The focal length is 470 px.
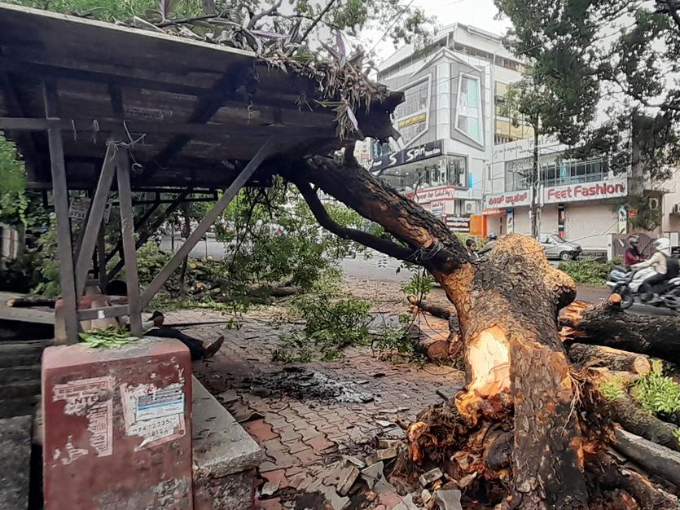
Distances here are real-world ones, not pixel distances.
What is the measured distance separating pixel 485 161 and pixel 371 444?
28983 millimetres

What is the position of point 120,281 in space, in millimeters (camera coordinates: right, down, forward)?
(-3260, 396, 7230)

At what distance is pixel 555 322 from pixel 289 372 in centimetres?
321

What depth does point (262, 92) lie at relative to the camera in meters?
3.19

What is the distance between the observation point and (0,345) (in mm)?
6019

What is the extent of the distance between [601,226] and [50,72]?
85.6ft

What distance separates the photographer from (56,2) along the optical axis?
655 centimetres

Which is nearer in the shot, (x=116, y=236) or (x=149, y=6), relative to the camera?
(x=149, y=6)

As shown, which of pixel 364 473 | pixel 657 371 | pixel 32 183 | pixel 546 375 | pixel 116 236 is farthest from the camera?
pixel 116 236

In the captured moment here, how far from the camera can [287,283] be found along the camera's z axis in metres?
9.53

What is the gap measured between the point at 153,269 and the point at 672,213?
25195mm

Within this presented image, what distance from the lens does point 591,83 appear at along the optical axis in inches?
376

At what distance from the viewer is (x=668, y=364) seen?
5.68m

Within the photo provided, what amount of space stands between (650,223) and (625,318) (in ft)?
49.7

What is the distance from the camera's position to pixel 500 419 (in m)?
2.95

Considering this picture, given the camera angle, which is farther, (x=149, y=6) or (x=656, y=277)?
(x=656, y=277)

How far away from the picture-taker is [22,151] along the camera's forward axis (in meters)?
4.38

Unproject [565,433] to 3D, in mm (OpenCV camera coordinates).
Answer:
(1246, 981, 2494)

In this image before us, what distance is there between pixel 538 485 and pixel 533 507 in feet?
0.38

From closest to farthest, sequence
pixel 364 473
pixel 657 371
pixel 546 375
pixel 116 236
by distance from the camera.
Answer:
pixel 546 375
pixel 364 473
pixel 657 371
pixel 116 236

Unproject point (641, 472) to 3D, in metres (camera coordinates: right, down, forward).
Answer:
(2.14, 1.55, 3.17)

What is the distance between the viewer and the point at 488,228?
30.7 m

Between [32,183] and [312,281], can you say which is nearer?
[32,183]
